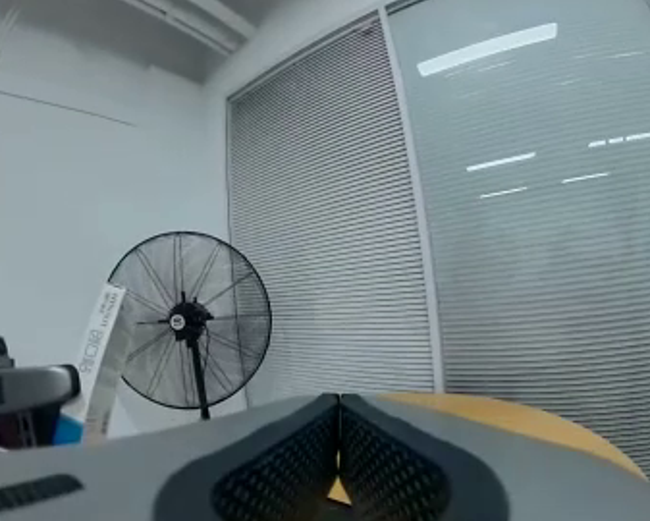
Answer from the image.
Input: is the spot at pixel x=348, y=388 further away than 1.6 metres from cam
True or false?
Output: false
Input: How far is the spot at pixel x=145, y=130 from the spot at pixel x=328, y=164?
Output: 1.2 metres
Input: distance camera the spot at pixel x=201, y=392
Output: 1.2 metres
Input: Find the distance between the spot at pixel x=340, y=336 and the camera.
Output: 1.2 metres
